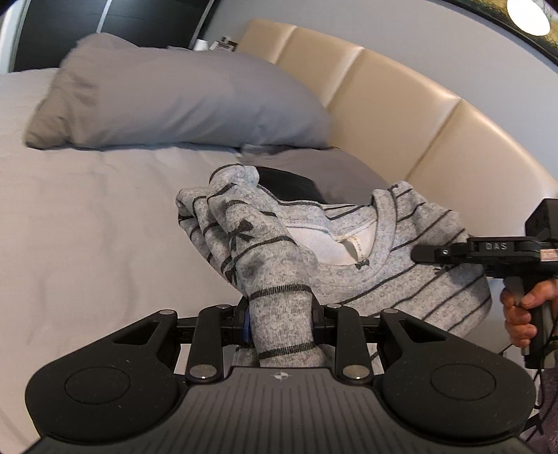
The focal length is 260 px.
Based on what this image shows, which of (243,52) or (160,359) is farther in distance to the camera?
(243,52)

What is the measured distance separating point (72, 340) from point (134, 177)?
33.0cm

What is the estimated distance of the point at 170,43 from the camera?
1.738 meters

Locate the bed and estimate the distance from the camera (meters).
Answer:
[87, 227], 0.296 meters

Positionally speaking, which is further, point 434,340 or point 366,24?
point 366,24

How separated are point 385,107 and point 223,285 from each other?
0.893 m

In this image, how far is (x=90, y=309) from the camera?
0.220m

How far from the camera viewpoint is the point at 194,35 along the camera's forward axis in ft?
5.911

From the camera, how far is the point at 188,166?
0.535m

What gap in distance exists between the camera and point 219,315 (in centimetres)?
9.9

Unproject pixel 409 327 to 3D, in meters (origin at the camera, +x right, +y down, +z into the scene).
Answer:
(0.048, 0.035, 0.084)

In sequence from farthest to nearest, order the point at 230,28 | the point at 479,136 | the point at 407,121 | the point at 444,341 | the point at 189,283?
the point at 230,28 > the point at 407,121 > the point at 479,136 > the point at 189,283 > the point at 444,341

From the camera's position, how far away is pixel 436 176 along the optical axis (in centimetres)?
77.6

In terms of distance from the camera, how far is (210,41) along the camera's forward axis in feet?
5.871

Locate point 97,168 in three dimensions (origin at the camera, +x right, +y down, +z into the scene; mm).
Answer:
(-345, -123, 393)

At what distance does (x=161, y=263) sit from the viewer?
0.322 meters

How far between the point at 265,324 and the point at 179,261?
0.269m

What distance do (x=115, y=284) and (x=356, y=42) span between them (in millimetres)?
1316

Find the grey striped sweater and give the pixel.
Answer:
(384, 265)
